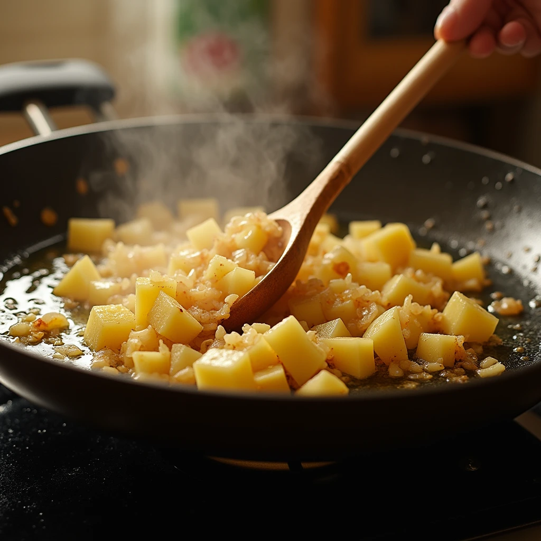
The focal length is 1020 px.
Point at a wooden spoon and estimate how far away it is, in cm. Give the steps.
Location: (337, 180)
Opposite edges: (227, 328), (444, 42)
Size in the image = √((444 - 227)² + (328 - 42)²) = 359 px
Actual size ≈ 19.6 cm
Distance from the camera = focal length × actual size / size in the image = 1020 × 19.6 / 359 = 55.7 cm
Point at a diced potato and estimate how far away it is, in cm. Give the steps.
Location: (296, 350)
Opposite edges: (277, 324), (314, 374)
Size in the image = √((314 - 277)² + (374 - 324)²) = 62 px
Actual size ≈ 2.8 cm
Distance from the camera = focal length × actual size / size in the image = 1020 × 2.8 / 62 = 46.1 cm
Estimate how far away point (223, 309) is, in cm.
49.2
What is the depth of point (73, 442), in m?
0.474
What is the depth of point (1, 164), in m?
0.597
